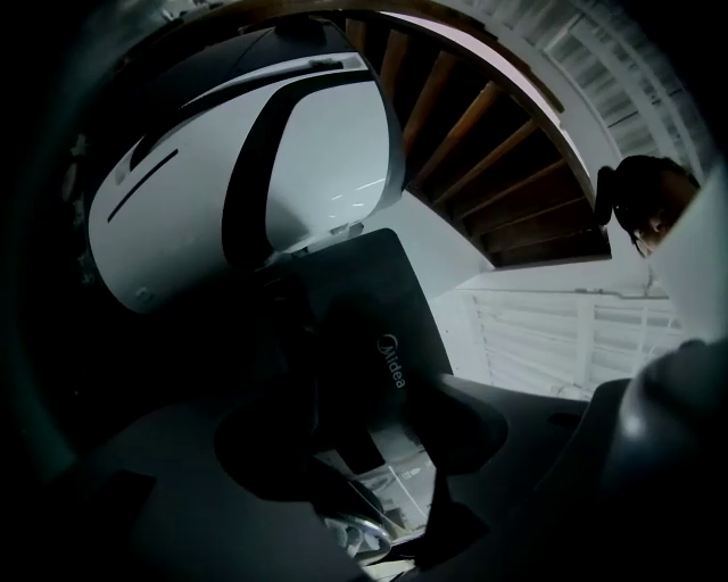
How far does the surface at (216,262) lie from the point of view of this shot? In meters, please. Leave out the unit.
0.29
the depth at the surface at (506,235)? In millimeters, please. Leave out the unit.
1443
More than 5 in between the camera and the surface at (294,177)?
yes
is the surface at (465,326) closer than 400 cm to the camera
yes
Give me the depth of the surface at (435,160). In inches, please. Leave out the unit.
47
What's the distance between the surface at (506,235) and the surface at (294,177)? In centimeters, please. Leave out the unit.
198
